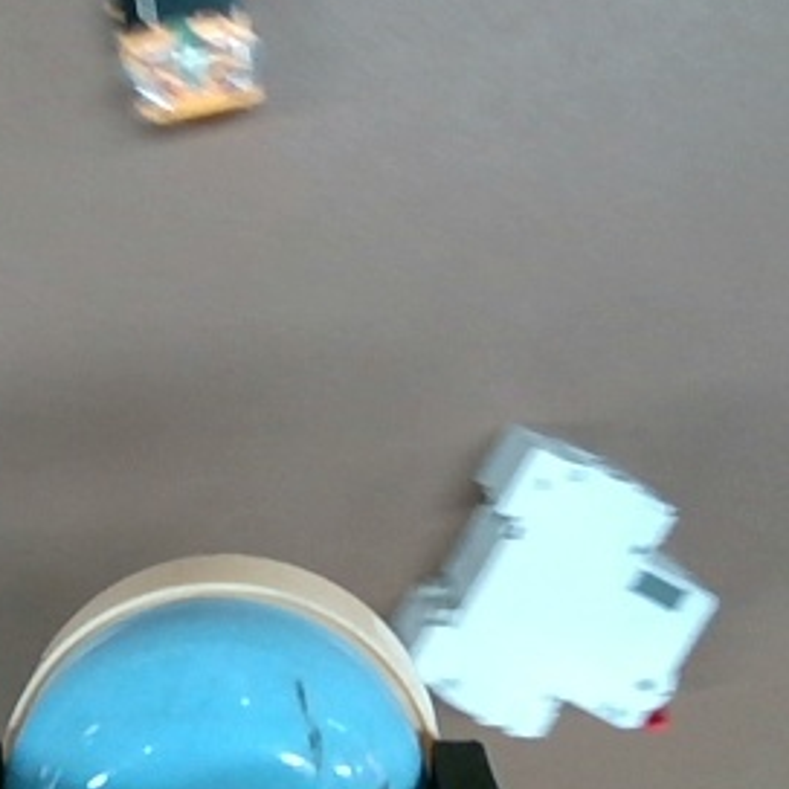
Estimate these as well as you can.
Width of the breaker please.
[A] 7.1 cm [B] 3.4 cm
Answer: A
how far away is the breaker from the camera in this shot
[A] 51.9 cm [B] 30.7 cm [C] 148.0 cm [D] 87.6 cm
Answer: B
